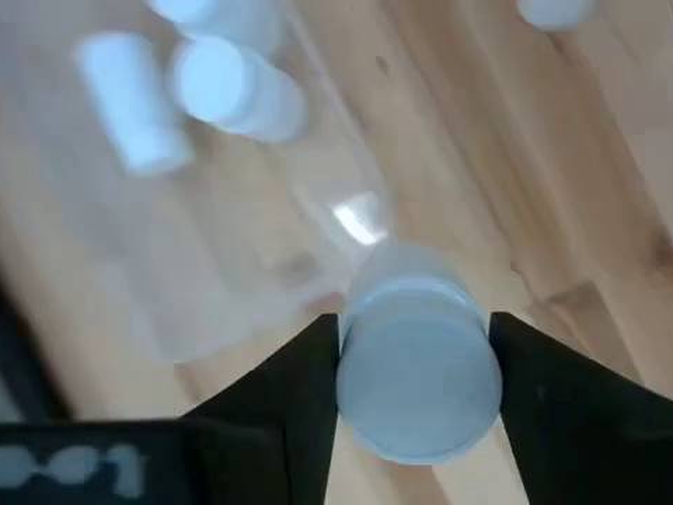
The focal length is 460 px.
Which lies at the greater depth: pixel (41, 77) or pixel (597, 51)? pixel (41, 77)
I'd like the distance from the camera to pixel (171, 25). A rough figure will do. 28 cm
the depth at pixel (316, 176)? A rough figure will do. 27 cm
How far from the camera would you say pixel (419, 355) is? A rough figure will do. 9 cm
